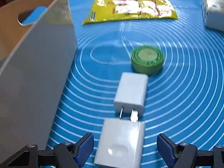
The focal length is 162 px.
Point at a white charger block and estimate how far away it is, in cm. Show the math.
Pixel: (121, 147)
Endpoints: (99, 140), (142, 148)
Apparent span = √((142 - 99)² + (148 - 140)²) = 44 px
Actual span ≈ 4.3 cm
Depth = focal length · actual span / apparent span = 162 · 4.3 / 44 = 15.8 cm
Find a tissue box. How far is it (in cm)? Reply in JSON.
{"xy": [222, 12], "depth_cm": 25.6}
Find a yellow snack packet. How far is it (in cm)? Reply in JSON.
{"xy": [128, 8], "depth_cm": 34.9}
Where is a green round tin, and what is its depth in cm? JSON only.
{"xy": [147, 58], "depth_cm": 22.7}
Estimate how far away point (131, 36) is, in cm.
29.1
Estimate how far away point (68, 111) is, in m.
0.209
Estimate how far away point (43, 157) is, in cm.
8.1
